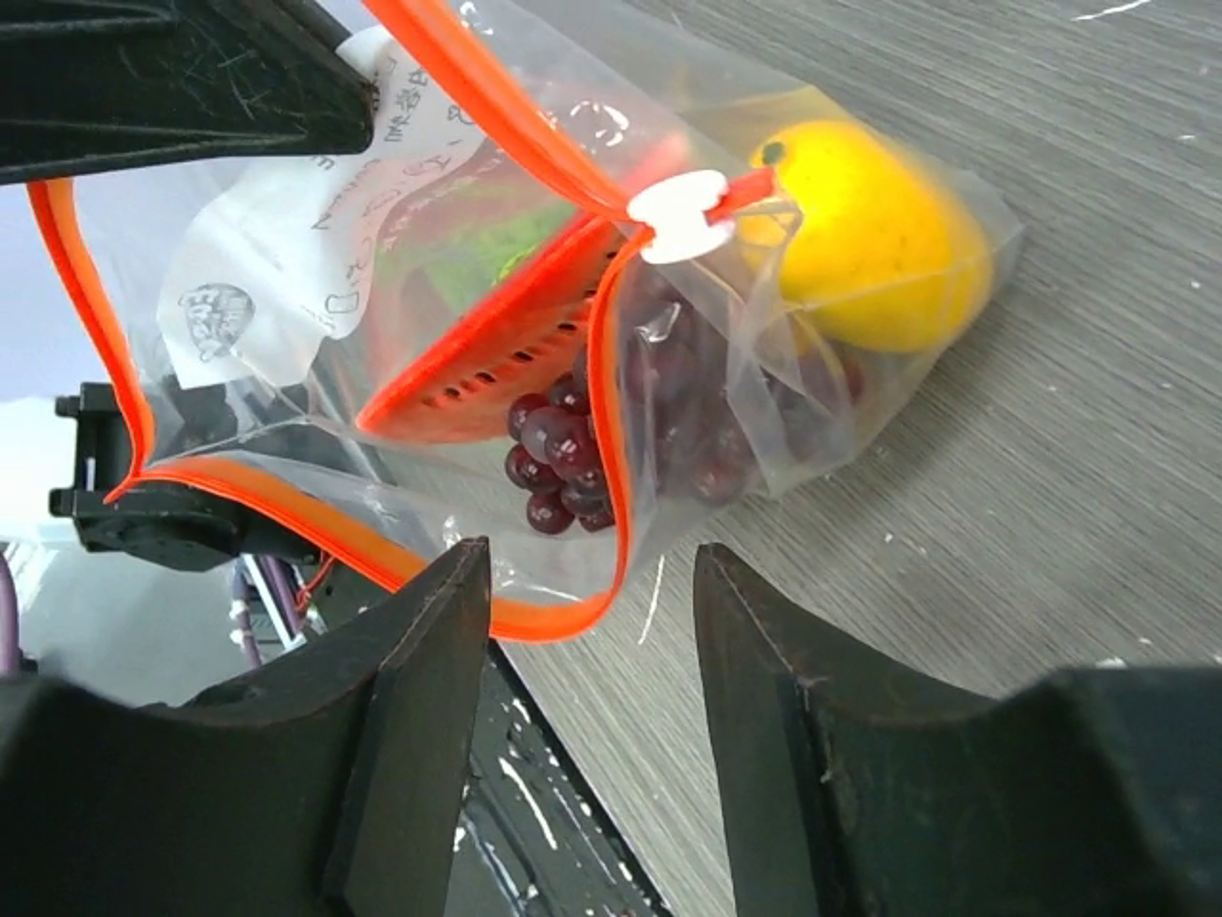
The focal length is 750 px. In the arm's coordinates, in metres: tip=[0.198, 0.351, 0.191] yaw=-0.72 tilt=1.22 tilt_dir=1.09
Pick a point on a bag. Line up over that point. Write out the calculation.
Bag: at (302, 362)
Going straight down, the gripper lands at: (838, 617)
Error right in the image ≈ -0.085 m
Error up in the image ≈ 0.057 m
Image right, in the arm's axes = (cos(yaw), sin(yaw)) = (cos(-0.72), sin(-0.72)) = (0.752, -0.659)
Image up, in the arm's axes = (-sin(yaw), cos(yaw)) = (0.659, 0.752)
Move = error right × image right + error up × image up = -0.085 × (0.752, -0.659) + 0.057 × (0.659, 0.752) = (-0.026, 0.099) m
Target = tip + move = (0.198, 0.351) + (-0.026, 0.099) = (0.172, 0.450) m
Distance to move = √((-0.026)² + 0.099²) = 0.102 m
Lined up before moving (within 0.02 m)? 0.102 ≥ 0.02, so no
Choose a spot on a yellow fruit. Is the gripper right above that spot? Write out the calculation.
Yellow fruit: at (888, 262)
Going straight down, the gripper lands at: (838, 617)
Error right in the image ≈ 0.050 m
Error up in the image ≈ 0.090 m
Image right, in the arm's axes = (cos(yaw), sin(yaw)) = (cos(-0.72), sin(-0.72)) = (0.752, -0.659)
Image up, in the arm's axes = (-sin(yaw), cos(yaw)) = (0.659, 0.752)
Move = error right × image right + error up × image up = 0.050 × (0.752, -0.659) + 0.090 × (0.659, 0.752) = (0.097, 0.035) m
Target = tip + move = (0.198, 0.351) + (0.097, 0.035) = (0.295, 0.386) m
Distance to move = √(0.097² + 0.035²) = 0.103 m
Lined up (within 0.02 m)? 0.103 ≥ 0.02, so no
